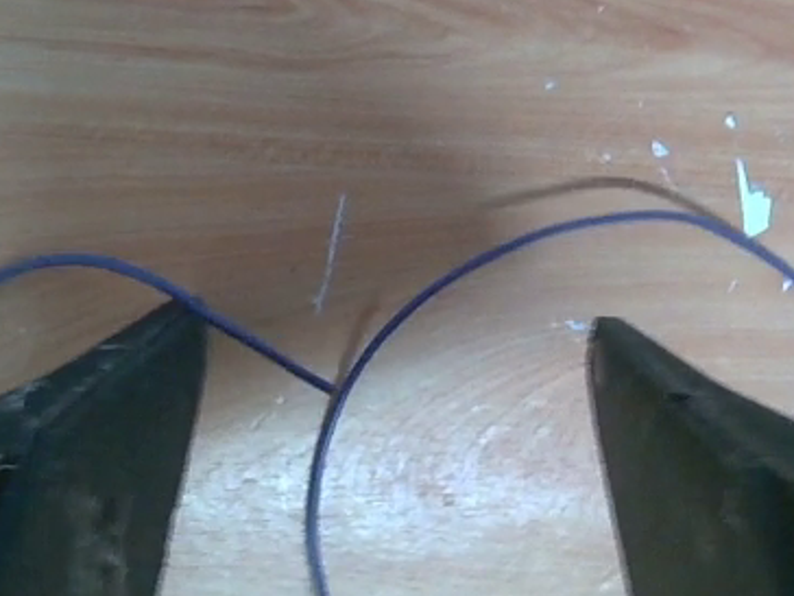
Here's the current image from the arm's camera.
left or right of the gripper, the thin white scratch near <334, 236>?
=> Left.
how much further does the gripper need to advance to be level with the thin white scratch near <334, 236>
=> 17 millimeters.
